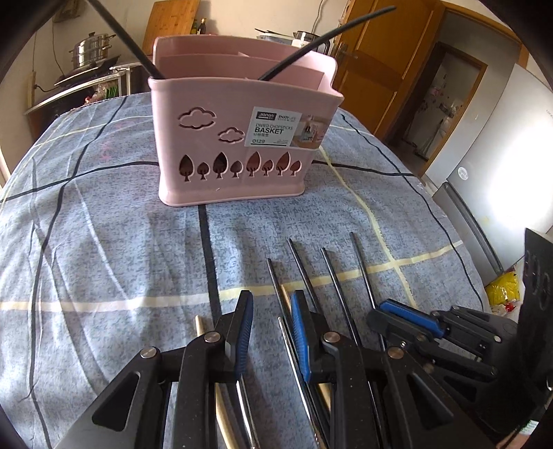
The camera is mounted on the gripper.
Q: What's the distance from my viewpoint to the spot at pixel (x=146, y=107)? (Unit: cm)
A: around 27.0 cm
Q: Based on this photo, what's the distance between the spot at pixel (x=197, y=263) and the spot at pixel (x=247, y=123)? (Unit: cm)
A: around 10.6 cm
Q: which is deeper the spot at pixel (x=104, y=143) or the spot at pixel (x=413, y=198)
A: the spot at pixel (x=413, y=198)
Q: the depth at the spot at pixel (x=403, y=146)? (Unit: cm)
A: around 265.7 cm
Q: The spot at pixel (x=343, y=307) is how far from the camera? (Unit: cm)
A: around 14.9 cm
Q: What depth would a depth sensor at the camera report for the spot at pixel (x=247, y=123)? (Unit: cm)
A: around 13.4 cm
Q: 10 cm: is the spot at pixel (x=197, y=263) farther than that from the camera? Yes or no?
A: yes
